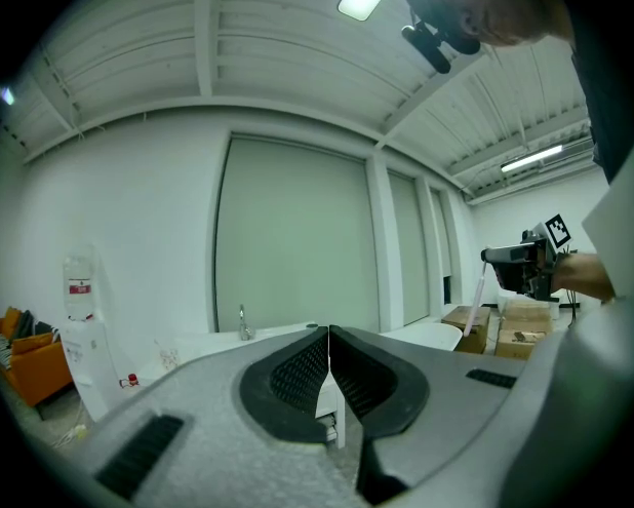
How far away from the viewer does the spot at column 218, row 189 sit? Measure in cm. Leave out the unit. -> 109.5
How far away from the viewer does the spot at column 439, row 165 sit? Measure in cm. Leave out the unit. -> 191.0
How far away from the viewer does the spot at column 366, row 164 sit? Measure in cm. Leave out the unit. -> 171.4
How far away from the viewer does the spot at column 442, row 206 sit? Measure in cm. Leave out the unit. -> 237.4
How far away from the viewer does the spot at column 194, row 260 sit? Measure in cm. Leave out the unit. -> 89.4
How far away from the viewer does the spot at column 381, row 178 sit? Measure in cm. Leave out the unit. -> 161.5
